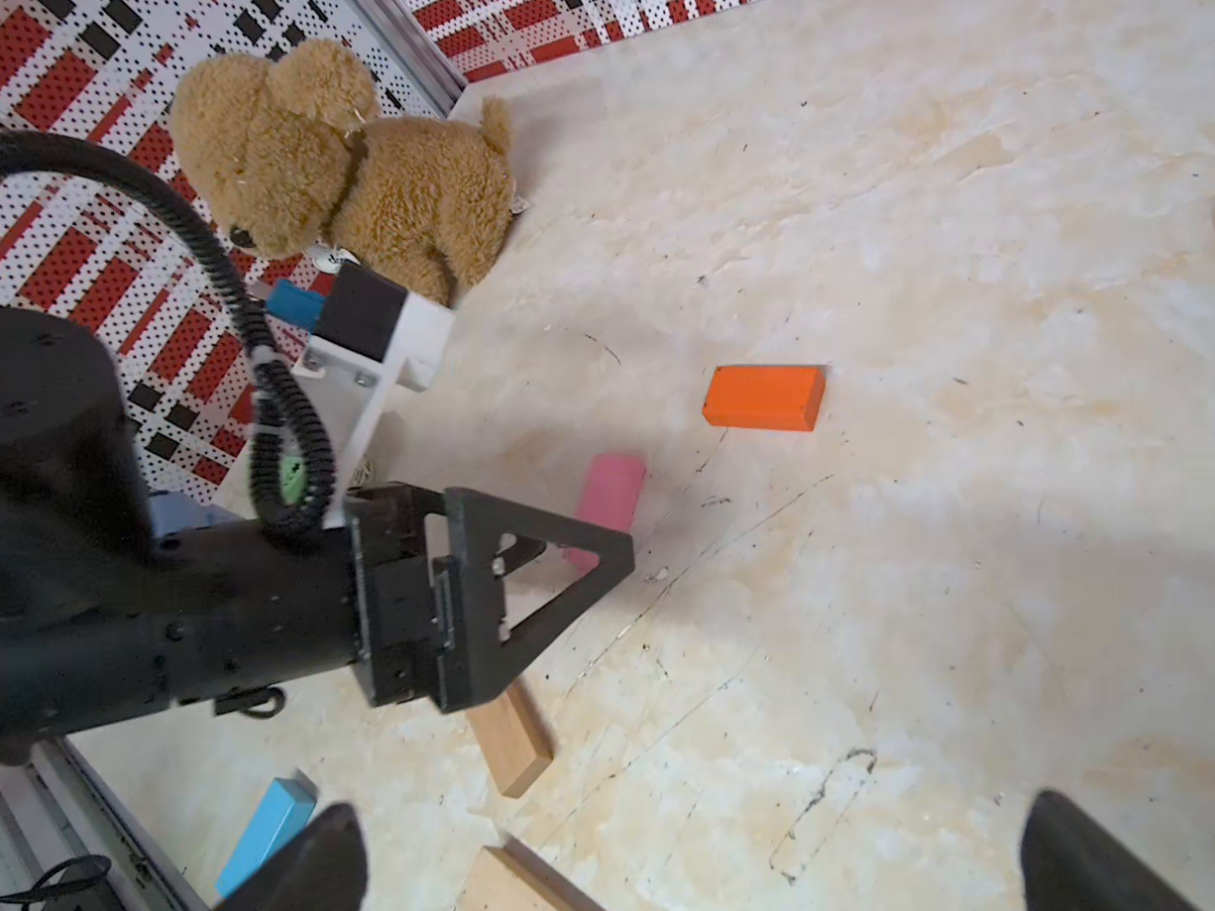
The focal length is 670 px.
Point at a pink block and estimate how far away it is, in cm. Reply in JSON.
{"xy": [616, 475], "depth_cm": 39.0}
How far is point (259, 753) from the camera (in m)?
0.42
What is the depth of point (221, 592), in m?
0.22
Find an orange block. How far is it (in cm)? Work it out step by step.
Pixel: (762, 397)
Endpoints: (707, 398), (822, 398)
Apparent size = 822 − 707 = 115 px
Real size ≈ 6.2 cm
Distance from the camera = focal length × real size / apparent size = 670 × 6.2 / 115 = 36.1 cm
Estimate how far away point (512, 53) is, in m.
0.74
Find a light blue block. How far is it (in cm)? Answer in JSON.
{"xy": [286, 806], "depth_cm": 37.6}
